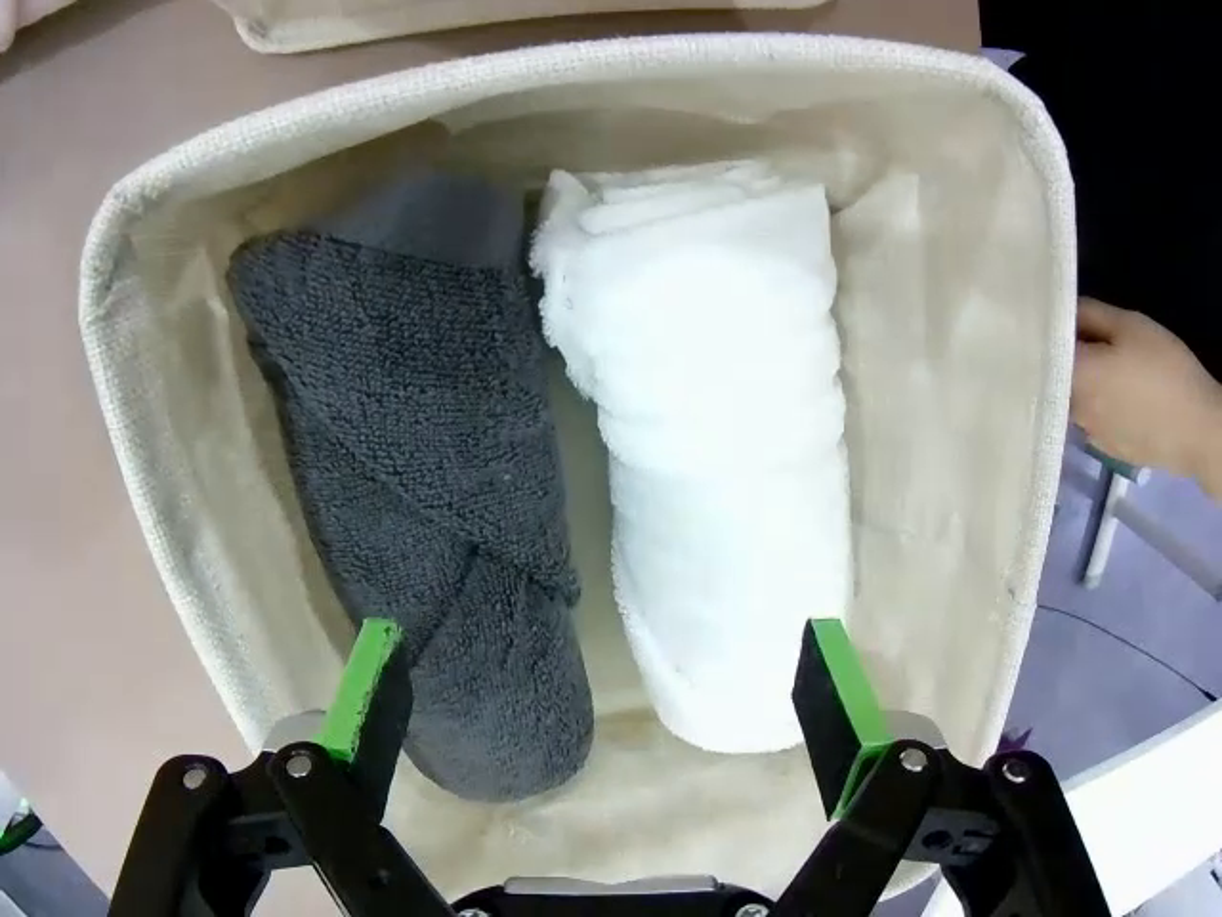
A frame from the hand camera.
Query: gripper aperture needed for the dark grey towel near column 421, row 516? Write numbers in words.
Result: Three inches
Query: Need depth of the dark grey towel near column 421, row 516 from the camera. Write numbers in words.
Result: Seven inches
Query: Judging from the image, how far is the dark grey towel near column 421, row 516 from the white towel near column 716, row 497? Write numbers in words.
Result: Three inches
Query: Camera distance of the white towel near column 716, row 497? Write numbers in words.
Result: Eight inches
